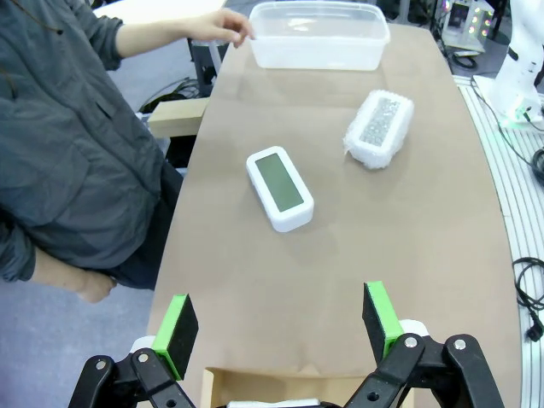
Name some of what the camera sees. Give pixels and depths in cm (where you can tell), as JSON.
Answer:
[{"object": "empty clear plastic tub", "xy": [314, 36]}, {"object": "bare white clock", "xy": [280, 189], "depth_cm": 47.8}]

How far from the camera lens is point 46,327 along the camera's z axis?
132.9cm

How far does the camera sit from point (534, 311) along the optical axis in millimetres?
455

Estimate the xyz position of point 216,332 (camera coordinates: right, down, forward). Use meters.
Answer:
(-0.081, 0.187, 0.422)

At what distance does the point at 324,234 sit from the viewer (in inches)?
19.04

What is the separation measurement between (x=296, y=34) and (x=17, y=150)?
71.9cm

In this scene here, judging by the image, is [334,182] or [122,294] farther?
[122,294]

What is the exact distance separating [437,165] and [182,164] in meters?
1.376

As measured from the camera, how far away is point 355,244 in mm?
470

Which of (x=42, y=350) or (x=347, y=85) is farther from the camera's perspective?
(x=42, y=350)

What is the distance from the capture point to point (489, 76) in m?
1.975

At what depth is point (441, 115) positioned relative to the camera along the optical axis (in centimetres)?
58.9

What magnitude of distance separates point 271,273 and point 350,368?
18.3cm

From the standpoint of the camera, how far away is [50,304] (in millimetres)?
1398

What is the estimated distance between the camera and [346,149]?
0.550m

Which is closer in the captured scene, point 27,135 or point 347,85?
point 27,135

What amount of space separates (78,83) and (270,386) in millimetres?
567

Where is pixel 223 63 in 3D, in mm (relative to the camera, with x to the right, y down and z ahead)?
(-126, -362, 739)
